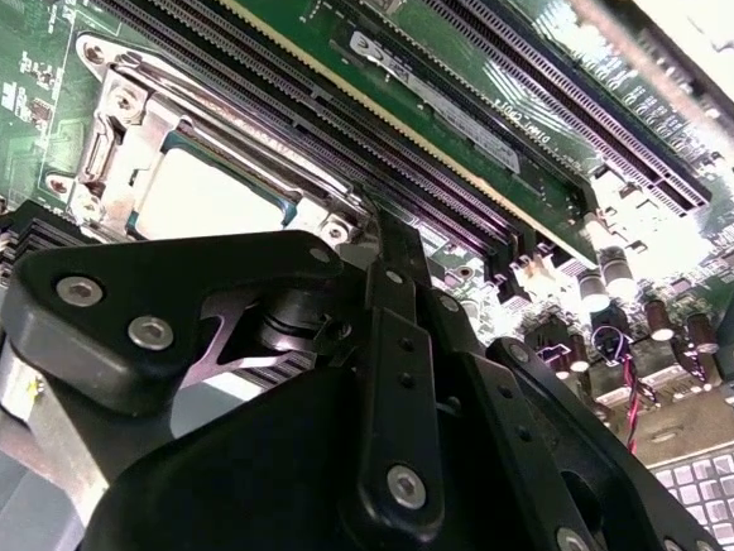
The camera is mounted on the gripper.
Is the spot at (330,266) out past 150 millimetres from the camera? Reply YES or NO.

NO.

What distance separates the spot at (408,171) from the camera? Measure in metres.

The spot at (408,171) sits about 0.141 metres away.

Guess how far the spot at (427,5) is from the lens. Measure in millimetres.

Estimated at 113 millimetres.

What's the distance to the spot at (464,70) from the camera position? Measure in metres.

The camera is 0.122 metres from the spot at (464,70).

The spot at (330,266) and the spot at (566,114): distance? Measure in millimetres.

About 65 millimetres, straight-line.

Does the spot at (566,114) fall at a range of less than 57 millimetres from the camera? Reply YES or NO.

NO.

